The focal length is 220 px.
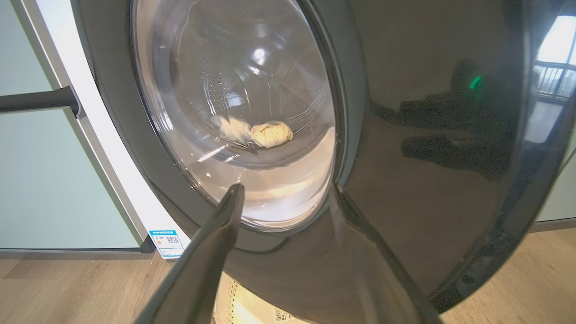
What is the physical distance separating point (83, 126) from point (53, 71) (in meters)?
0.100

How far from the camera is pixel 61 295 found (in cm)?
56.7

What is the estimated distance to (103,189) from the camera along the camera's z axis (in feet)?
1.532

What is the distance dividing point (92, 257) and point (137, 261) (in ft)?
0.524

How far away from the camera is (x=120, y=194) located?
0.480 m

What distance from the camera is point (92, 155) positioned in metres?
0.421

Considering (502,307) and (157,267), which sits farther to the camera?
(157,267)

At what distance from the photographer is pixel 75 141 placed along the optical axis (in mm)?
399

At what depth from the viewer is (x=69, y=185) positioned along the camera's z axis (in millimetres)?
454

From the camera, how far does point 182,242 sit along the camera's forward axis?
57.8 cm

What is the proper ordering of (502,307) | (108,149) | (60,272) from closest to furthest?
(108,149)
(502,307)
(60,272)

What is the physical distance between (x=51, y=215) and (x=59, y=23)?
18.20 inches

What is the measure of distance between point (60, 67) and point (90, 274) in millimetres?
607

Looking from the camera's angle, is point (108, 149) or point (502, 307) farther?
point (502, 307)

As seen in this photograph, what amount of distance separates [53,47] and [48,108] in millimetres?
109

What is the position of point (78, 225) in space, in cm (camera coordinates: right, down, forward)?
(-52.0, 16.9, 52.6)

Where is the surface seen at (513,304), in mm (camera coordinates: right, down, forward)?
(555, 360, 496)

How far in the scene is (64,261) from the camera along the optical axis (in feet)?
2.165

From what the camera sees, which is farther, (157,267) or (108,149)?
(157,267)

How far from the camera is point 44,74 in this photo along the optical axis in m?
0.333

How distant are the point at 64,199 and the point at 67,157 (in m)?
0.132

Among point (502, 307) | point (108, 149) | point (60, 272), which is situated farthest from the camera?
point (60, 272)

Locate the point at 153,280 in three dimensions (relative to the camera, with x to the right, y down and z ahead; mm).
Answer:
(-374, 344, 603)
